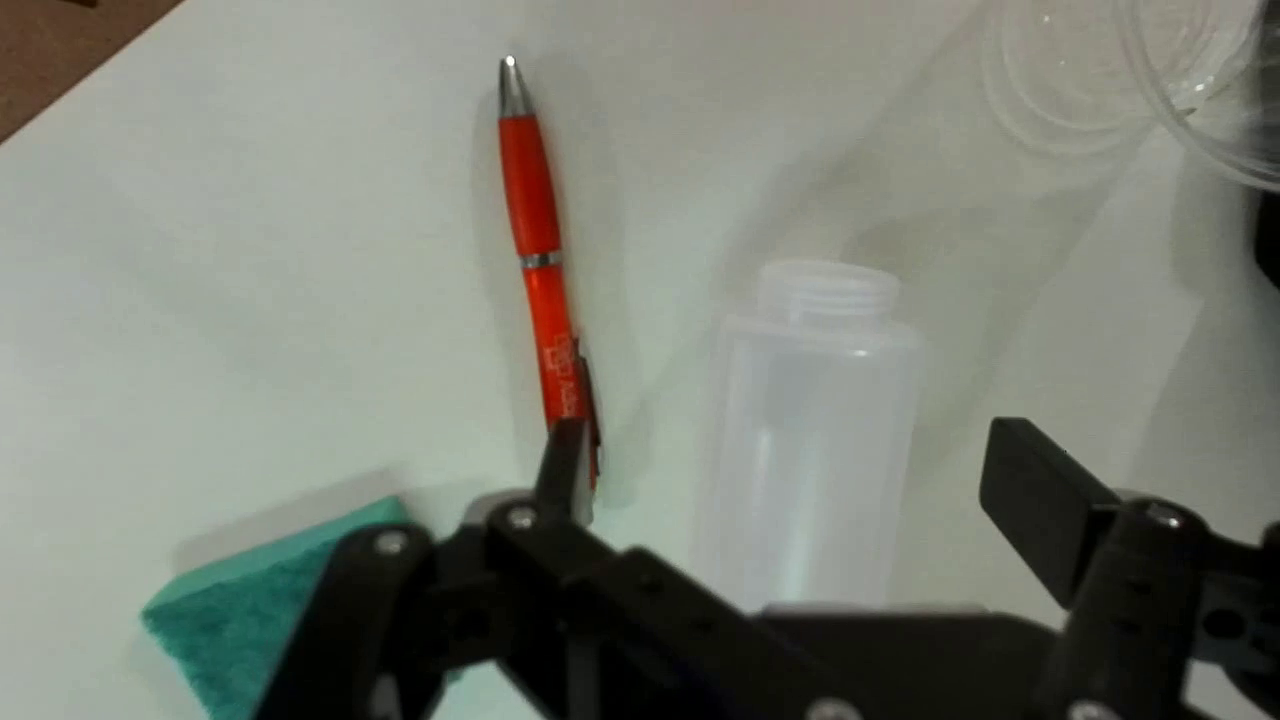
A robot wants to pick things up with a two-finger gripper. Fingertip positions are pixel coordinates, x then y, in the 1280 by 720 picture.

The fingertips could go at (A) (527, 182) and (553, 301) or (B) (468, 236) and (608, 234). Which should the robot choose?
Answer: B

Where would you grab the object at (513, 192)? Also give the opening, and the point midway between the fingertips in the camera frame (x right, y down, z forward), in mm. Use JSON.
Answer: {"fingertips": [[481, 251], [600, 235]], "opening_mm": 35, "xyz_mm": [-31, -35, 214]}

